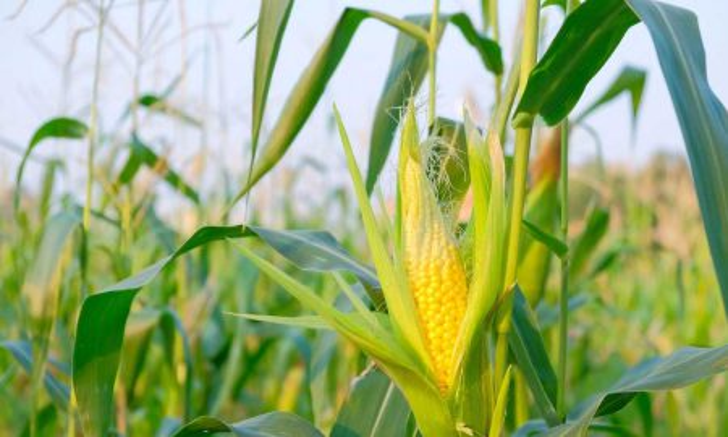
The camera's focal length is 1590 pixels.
To grasp the corn cob at (x=432, y=271), what opening width is needed? [centimetres]
=> 4 centimeters
depth of the drooping leaf at (x=316, y=88)
[centimetres]
=> 132 centimeters
hey which is further back, the corn leaf at (x=382, y=254) or the thin stem at (x=563, y=271)
=> the thin stem
Next: overall length of the corn cob at (x=432, y=271). [centimetres]
=> 18 centimeters
